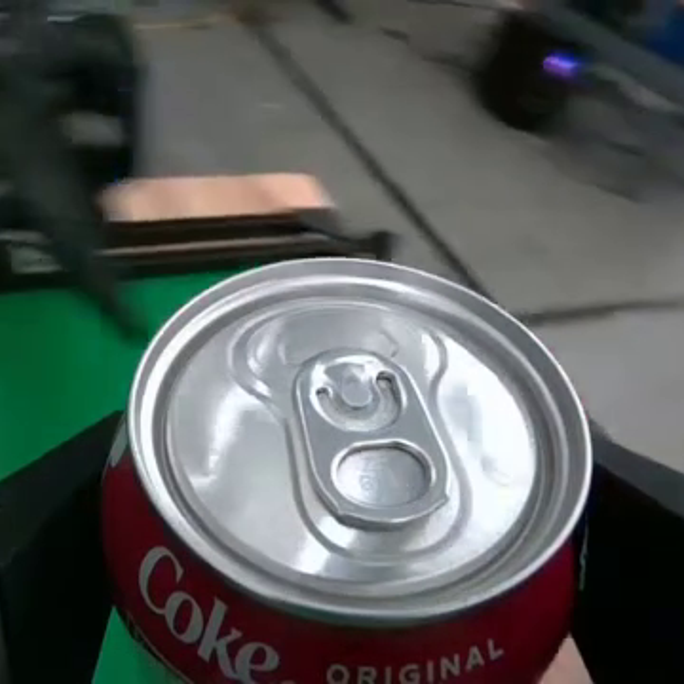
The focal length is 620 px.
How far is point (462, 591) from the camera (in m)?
0.07
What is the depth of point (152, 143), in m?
2.57
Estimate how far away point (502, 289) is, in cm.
225.4
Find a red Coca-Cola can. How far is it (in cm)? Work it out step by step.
Position in the image: (346, 477)
Endpoints: (107, 471), (589, 471)
Apparent size = 589 - 107 = 482 px
Actual size ~ 5.9 cm
Distance = focal length * actual size / apparent size = 620 * 5.9 / 482 = 7.6 cm
